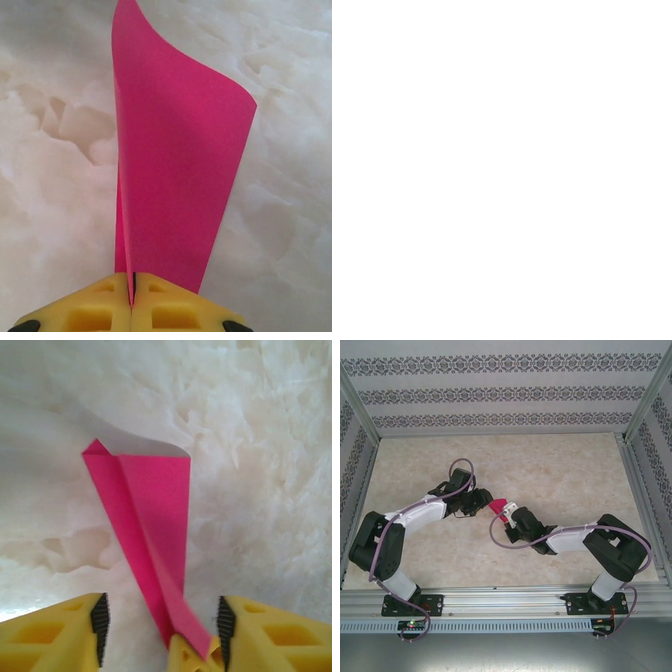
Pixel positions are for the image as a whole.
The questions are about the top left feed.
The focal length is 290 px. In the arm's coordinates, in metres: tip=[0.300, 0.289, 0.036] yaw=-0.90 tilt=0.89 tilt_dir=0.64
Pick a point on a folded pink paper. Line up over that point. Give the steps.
Folded pink paper: pixel (179, 169)
Going straight down, the gripper lands at: (130, 294)
Gap right in the image ≈ 0.024 m
Gap up in the image ≈ 0.055 m
Image right, in the arm's axes = (cos(yaw), sin(yaw)) = (cos(-0.90), sin(-0.90)) = (0.622, -0.783)
Image up, in the arm's axes = (-sin(yaw), cos(yaw)) = (0.783, 0.622)
Move = gap right × image right + gap up × image up = 0.024 × (0.622, -0.783) + 0.055 × (0.783, 0.622) = (0.058, 0.015) m
Target = tip + move = (0.300, 0.289) + (0.058, 0.015) = (0.358, 0.304) m
Length of the move = √(0.058² + 0.015²) = 0.060 m
Already lined up (within 0.02 m)? 0.060 ≥ 0.02, so no
